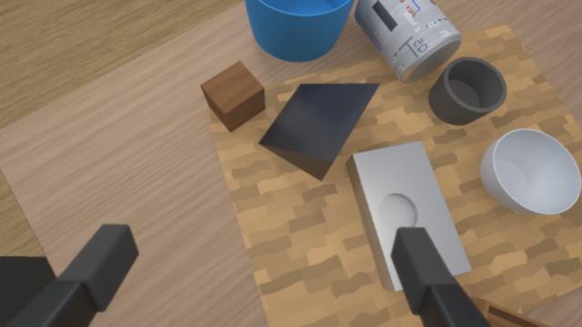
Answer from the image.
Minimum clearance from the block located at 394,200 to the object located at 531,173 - 0.051 meters
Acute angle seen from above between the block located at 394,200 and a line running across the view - 77 degrees
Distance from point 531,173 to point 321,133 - 0.247 meters
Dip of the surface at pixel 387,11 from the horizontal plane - 48 degrees
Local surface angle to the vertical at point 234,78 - 90 degrees
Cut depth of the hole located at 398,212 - 0.008 meters
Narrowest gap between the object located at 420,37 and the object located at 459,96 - 0.008 meters
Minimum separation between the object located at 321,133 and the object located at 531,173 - 0.132 meters
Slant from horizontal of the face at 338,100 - 40 degrees
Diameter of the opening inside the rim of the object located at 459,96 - 0.061 meters
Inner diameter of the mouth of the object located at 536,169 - 0.086 meters
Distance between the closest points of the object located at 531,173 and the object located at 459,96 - 0.028 meters
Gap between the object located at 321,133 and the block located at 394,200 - 0.012 meters
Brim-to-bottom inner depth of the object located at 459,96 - 0.034 meters
